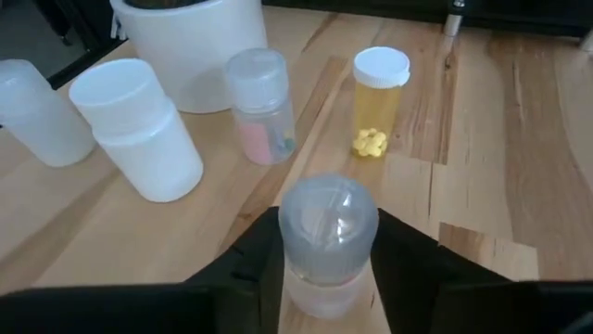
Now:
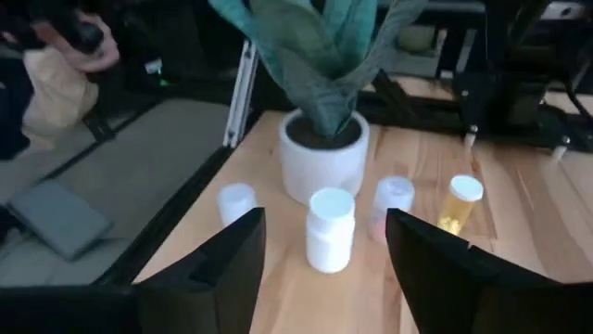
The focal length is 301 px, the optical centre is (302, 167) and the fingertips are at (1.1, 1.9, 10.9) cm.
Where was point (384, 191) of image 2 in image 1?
[232, 74]
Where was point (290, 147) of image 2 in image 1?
[121, 12]
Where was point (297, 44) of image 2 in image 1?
out of view
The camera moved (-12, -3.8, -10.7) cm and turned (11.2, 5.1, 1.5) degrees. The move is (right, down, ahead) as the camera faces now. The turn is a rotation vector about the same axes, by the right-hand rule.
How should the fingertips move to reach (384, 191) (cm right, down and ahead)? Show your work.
In image 1: (232, 74)
Lens distortion: small
Corrected for the turn = (232, 74) rotated by (-11.2, -5.1, -1.5) degrees = (205, 136)
Parallax in x = 205 - 384 = -179 px
Pixels from centre = 205 - 302 = -97 px
Depth = (focal length * move right - pixels from centre * move ahead) / parallax = (301 * (-12) - (-97) * (-10.7)) / (-179) = (-3612 - 1037.9) / (-179) = -4649.9 / (-179) = 26.0 cm
Right of the camera = (x - centre x) * depth / focal length = (384 - 302) * 26.0 / 301 = 7.1 cm
Down from the camera = (y - centre y) * depth / focal length = (191 - 167) * 26.0 / 301 = 2.1 cm
From the fingertips = (right, down, depth) - fingertips = (7.1, 2.1, 26.0) - (1.1, 1.9, 10.9) = (6.0, 0.2, 15.1) cm
If I closed now, would that point be between the fingertips? no
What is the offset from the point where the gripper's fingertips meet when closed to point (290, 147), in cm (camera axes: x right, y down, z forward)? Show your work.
In image 1: (121, 12)
Lens distortion: small
Corrected for the turn = (121, 12) rotated by (-11.2, -5.1, -1.5) degrees = (95, 79)
Parallax in x = 95 - 290 = -195 px
Pixels from centre = 95 - 302 = -207 px
Depth = (focal length * move right - pixels from centre * move ahead) / parallax = (301 * (-12) - (-207) * (-10.7)) / (-195) = (-3612 - 2214.9) / (-195) = -5826.9 / (-195) = 29.9 cm
Right of the camera = (x - centre x) * depth / focal length = (290 - 302) * 29.9 / 301 = -1.2 cm
Down from the camera = (y - centre y) * depth / focal length = (147 - 167) * 29.9 / 301 = -2.0 cm
From the fingertips = (right, down, depth) - fingertips = (-1.2, -2.0, 29.9) - (1.1, 1.9, 10.9) = (-2.3, -3.9, 19.0) cm
If I closed now, would that point be between the fingertips? no
